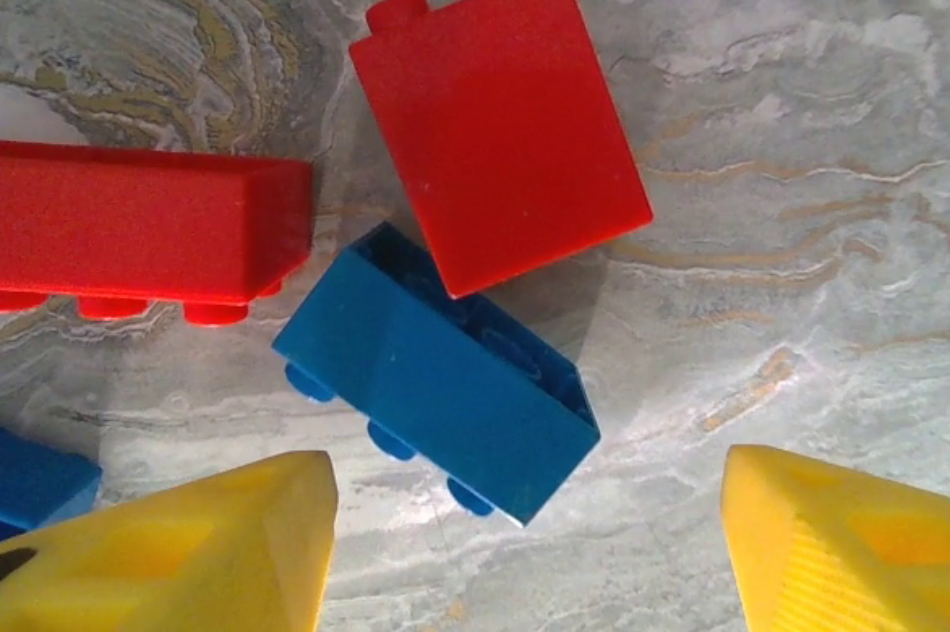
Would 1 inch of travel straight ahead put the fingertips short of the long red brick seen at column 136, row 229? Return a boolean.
false

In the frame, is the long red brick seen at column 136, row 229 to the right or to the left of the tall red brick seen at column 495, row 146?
left

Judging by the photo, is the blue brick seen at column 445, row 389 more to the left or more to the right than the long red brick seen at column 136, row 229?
right

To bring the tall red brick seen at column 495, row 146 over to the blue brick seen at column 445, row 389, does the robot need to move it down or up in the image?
down

